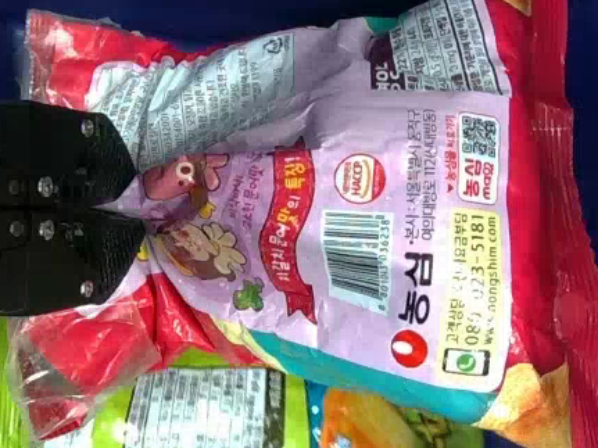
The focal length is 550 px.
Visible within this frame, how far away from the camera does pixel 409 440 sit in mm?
224

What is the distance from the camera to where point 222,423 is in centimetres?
21.1

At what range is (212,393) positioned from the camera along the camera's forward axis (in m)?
0.214

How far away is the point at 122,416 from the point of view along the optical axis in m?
0.209

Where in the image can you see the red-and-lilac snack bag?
(339, 189)

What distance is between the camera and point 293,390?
0.707 feet

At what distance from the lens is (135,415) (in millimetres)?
210

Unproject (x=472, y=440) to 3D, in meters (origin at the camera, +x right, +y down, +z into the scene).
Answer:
(0.076, 0.095, 0.239)

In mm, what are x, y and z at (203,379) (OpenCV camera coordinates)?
(-37, 60, 215)

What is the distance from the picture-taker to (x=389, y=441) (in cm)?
21.9

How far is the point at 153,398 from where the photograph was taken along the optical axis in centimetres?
21.2

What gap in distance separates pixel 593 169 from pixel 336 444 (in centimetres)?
14.8
